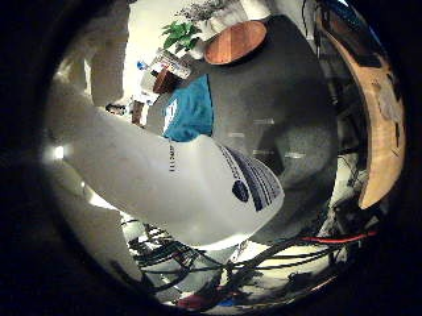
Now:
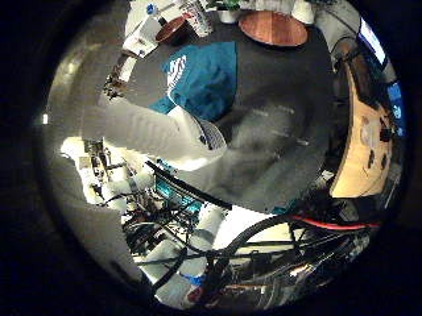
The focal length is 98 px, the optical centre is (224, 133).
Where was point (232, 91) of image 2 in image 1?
[210, 121]
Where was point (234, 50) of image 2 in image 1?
[206, 82]
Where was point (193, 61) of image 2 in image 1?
[180, 103]
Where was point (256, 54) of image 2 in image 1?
[225, 77]
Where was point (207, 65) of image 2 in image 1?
[187, 104]
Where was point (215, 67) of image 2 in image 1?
[193, 104]
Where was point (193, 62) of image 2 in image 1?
[180, 104]
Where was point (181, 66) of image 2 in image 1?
[173, 109]
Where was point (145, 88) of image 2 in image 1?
[155, 132]
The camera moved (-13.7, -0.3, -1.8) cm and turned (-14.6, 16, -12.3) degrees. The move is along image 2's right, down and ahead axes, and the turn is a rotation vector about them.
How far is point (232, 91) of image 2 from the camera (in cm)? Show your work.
Same point in image 1: (210, 121)
Lens distortion: small
Corrected for the turn = (210, 121) rotated by (14.6, -16, 12.3) degrees = (184, 86)
Parallax in x = 184 - 232 = -48 px
Pixels from centre = 184 - 224 = -40 px
Depth = (focal length × move right - pixels from centre × move ahead) / parallax = (98 × (-13.7) - (-40) × (-1.8)) / (-48) = (-1342.6 - 72) / (-48) = -1414.6 / (-48) = 29.5 cm
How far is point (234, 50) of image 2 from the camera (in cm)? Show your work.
Same point in image 1: (206, 82)
Lens distortion: too large to triangulate
Depth by eye ≈ 28.3 cm
